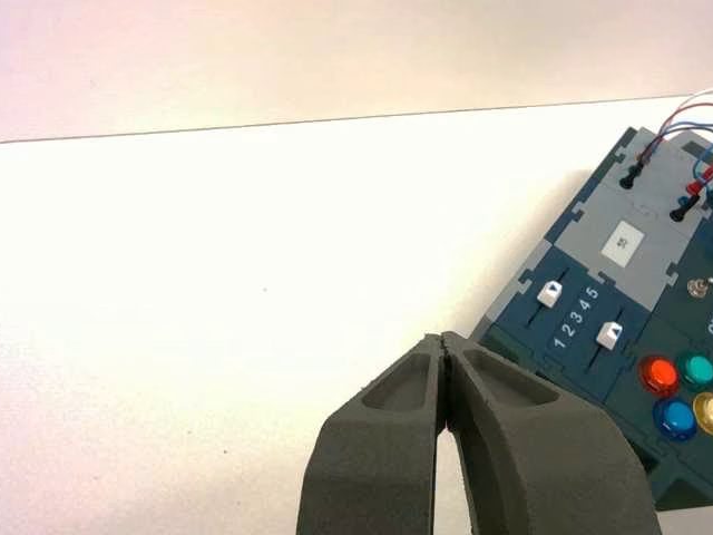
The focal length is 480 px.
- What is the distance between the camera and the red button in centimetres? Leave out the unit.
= 37.4
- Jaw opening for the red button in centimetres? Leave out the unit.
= 2.8
